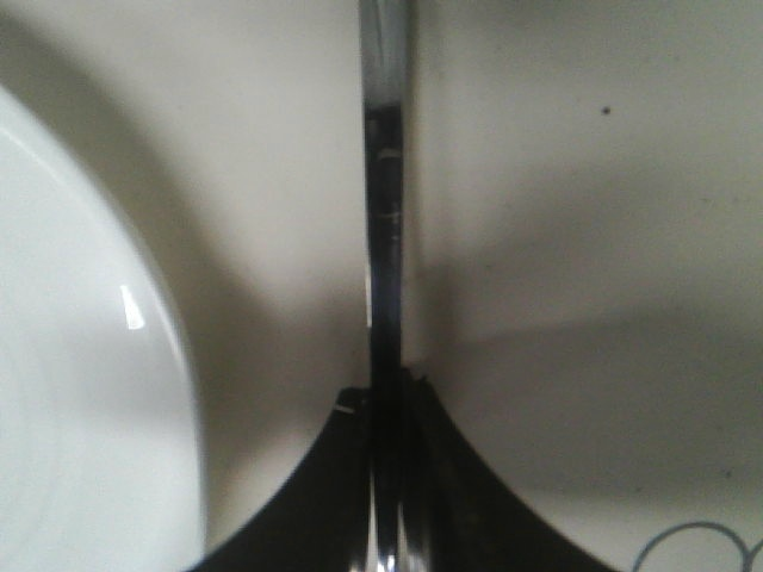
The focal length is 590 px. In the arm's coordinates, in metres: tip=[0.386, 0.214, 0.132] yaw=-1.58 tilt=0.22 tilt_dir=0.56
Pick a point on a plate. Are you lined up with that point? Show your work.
Plate: pixel (84, 358)
Spot straight below the gripper: (398, 412)
Gap right in the image: about -0.065 m
Gap up in the image: about 0.013 m
Image right, in the arm's axes = (cos(yaw), sin(yaw)) = (cos(-1.58), sin(-1.58)) = (-0.009, -1.000)
Image up, in the arm's axes = (-sin(yaw), cos(yaw)) = (1.000, -0.009)
Move = gap right * image right + gap up * image up = -0.065 * (-0.009, -1.000) + 0.013 * (1.000, -0.009) = (0.014, 0.065) m
Goal = tip + move = (0.386, 0.214) + (0.014, 0.065) = (0.400, 0.279) m
Distance to move = sqrt(0.014^2 + 0.065^2) = 0.066 m
Lined up (within 0.02 m)? 0.066 >= 0.02, so no
